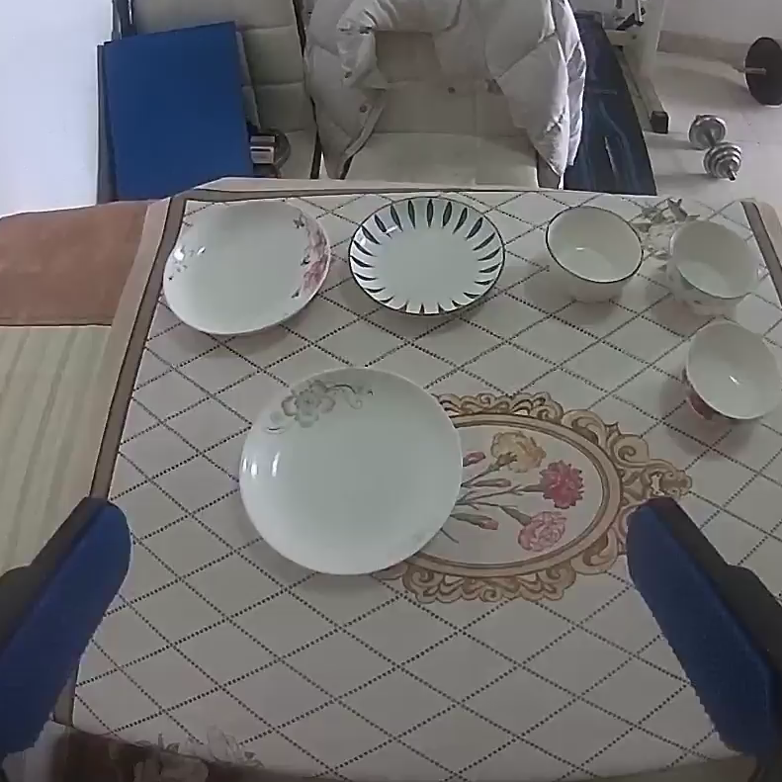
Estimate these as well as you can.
If the bowl at pixel (594, 247) gets towed away from the middle of the image, which side goes last, right or left? Answer: left
If the bowl at pixel (594, 247) were pushed directly toward the centre of the photo, which way would it move in the image, right or left? Answer: left
